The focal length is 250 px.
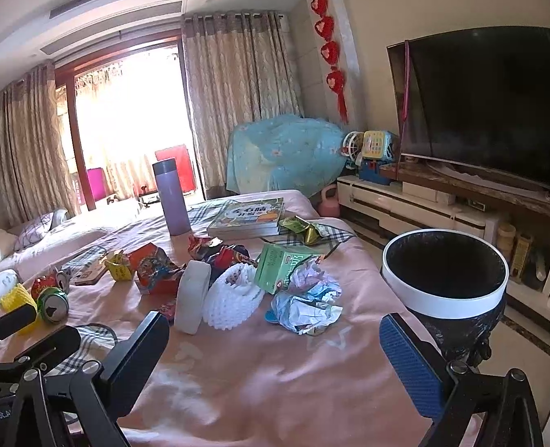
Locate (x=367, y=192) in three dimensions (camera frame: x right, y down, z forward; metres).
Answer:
(0.539, -0.185, 1.396)

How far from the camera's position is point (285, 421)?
0.147 m

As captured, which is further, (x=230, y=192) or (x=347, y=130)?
(x=230, y=192)

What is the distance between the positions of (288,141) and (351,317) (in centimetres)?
171.3

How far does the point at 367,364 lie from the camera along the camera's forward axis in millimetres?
184

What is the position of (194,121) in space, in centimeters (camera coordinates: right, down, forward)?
(-73.3, -95.0, 210.0)

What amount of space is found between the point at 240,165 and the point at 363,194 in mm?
1051

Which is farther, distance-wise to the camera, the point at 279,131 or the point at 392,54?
the point at 279,131

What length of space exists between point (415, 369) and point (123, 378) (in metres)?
0.100

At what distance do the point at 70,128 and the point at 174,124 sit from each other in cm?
128.8

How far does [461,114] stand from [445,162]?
0.270 m

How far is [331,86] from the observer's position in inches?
67.12

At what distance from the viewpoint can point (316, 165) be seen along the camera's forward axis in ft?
5.438

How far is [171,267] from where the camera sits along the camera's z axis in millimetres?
341

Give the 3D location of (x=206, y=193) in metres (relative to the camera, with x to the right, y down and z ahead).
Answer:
(-0.645, -0.285, 2.317)

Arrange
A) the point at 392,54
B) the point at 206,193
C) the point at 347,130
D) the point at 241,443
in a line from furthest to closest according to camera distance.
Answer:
the point at 206,193
the point at 347,130
the point at 392,54
the point at 241,443

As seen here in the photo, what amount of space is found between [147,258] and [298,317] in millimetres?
235

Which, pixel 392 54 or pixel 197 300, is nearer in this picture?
pixel 197 300

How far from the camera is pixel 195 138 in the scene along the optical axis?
7.080 feet

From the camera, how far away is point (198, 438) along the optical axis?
13.2 centimetres

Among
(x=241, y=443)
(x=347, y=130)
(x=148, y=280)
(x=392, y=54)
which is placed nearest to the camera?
(x=241, y=443)

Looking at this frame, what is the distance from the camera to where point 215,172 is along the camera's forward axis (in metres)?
2.297

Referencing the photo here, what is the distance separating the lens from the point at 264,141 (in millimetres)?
1866
